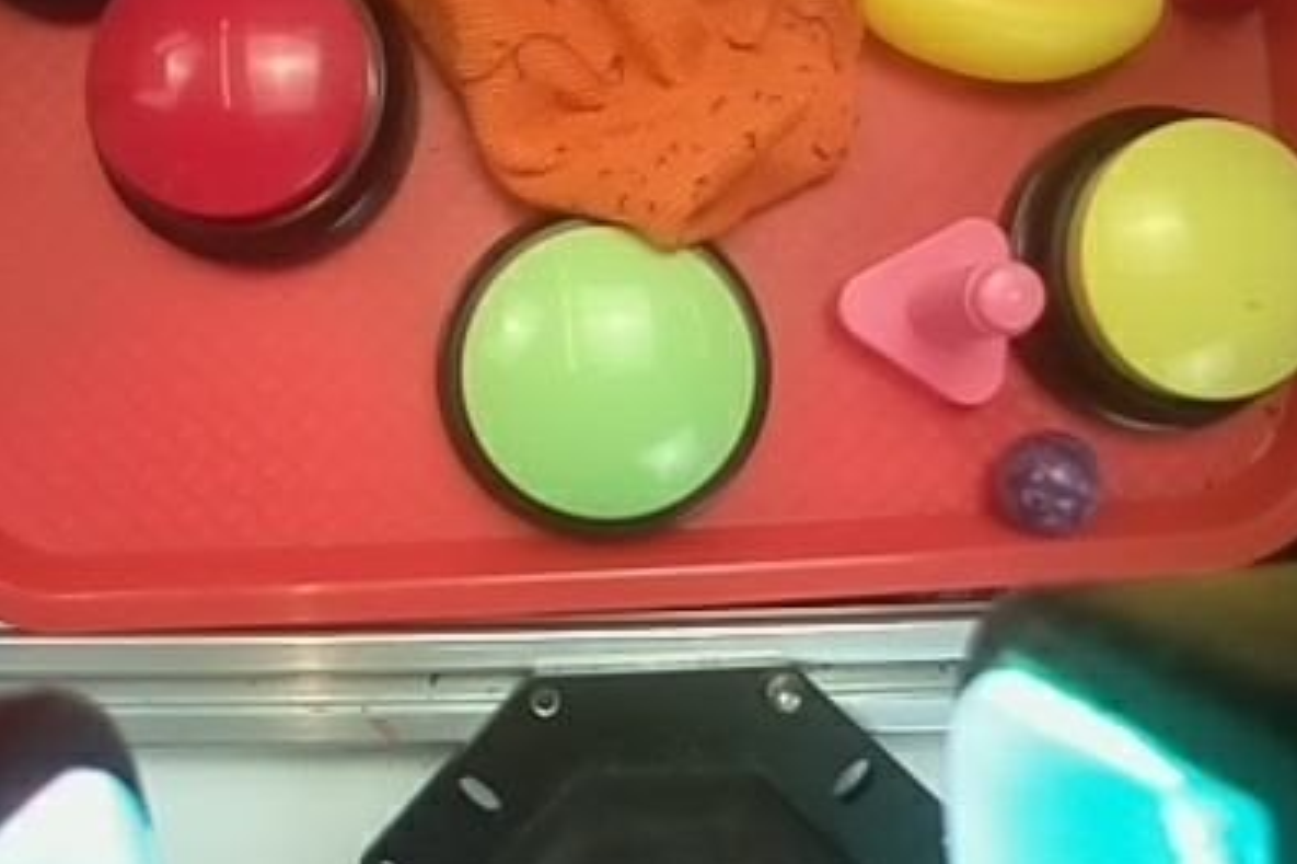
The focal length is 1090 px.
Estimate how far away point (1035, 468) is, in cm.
27.3
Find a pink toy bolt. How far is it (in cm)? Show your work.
Pixel: (950, 307)
Endpoints: (898, 370), (998, 227)
Size in the image = sqrt((998 - 898)**2 + (370 - 227)**2) = 174 px
True size ~ 4.6 cm
Depth = focal length * true size / size in the image = 1090 * 4.6 / 174 = 28.8 cm
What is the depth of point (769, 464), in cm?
29.2
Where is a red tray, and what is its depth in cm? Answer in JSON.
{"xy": [231, 523], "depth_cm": 28.7}
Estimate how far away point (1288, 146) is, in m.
0.293
